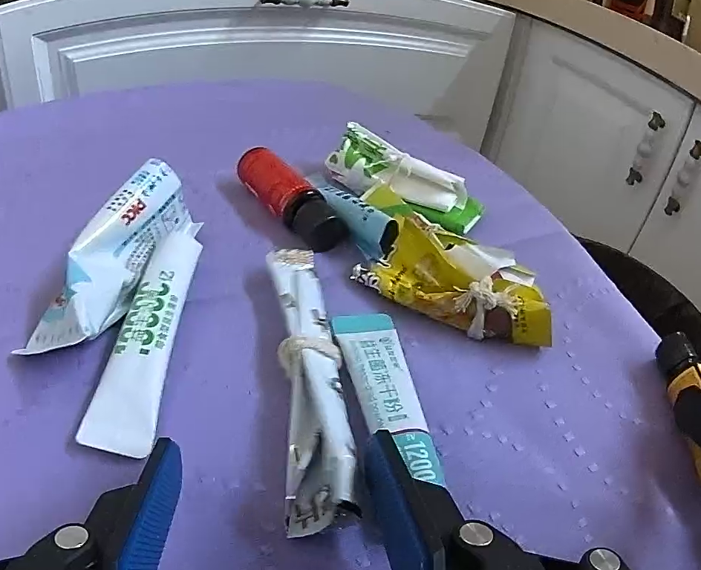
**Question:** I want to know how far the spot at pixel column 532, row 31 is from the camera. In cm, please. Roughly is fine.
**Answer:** 67

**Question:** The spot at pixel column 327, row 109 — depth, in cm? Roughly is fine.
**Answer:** 36

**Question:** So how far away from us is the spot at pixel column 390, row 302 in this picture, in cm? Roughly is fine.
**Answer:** 19

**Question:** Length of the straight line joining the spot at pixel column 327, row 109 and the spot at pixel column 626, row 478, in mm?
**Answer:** 327

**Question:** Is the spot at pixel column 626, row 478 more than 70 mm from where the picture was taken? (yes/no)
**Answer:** yes

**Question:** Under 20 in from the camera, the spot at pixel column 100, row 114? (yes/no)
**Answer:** yes

